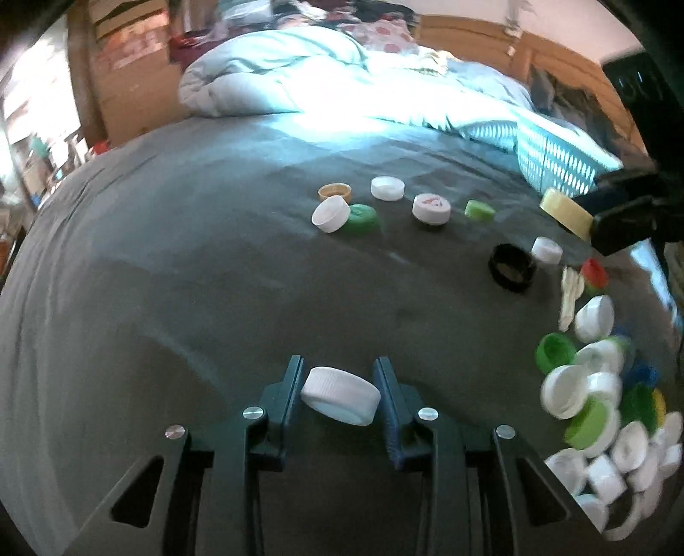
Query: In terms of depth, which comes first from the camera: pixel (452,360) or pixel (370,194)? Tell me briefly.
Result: The closer one is pixel (452,360).
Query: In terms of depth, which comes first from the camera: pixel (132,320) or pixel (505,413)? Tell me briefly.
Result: The closer one is pixel (505,413).
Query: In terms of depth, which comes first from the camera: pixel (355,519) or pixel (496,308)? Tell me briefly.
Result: The closer one is pixel (355,519).
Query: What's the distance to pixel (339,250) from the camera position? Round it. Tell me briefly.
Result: Looks like 19 centimeters.
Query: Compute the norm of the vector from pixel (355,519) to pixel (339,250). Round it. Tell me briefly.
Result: Approximately 16 centimeters.
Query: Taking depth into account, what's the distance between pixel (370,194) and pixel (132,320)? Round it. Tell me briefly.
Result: approx 23 centimeters
